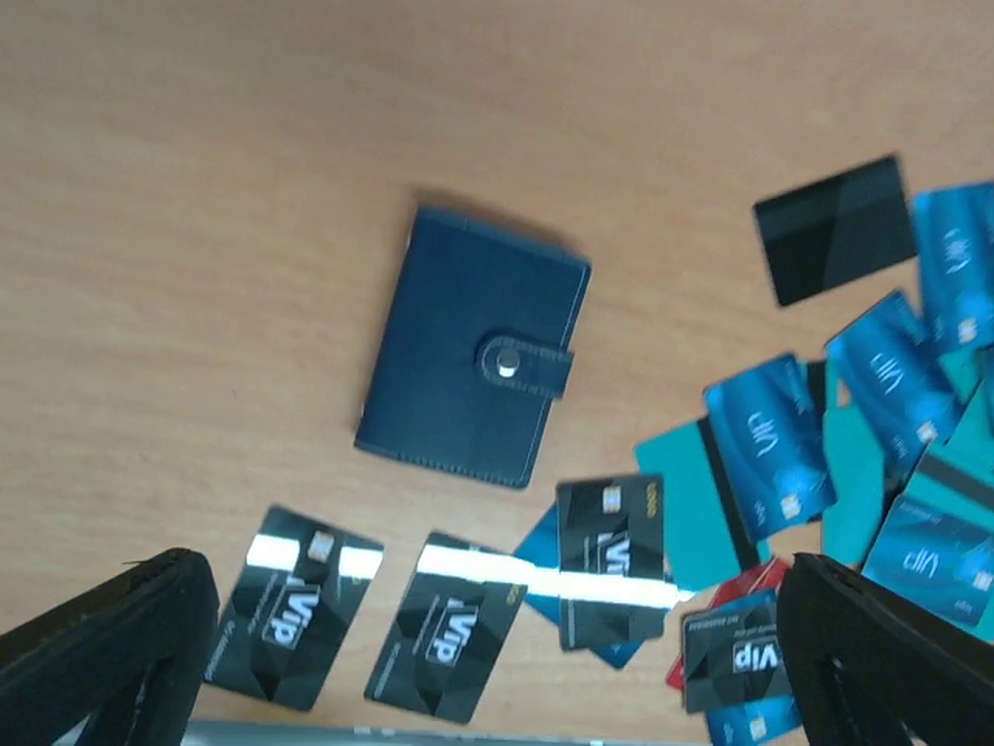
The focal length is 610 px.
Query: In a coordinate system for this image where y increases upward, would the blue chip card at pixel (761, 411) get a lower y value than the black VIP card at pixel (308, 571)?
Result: no
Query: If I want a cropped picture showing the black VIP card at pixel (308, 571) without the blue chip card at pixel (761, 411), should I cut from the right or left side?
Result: right
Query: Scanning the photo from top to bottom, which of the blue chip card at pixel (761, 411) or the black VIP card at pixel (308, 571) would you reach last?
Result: the black VIP card
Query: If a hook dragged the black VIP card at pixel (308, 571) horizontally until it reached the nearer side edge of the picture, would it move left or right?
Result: left
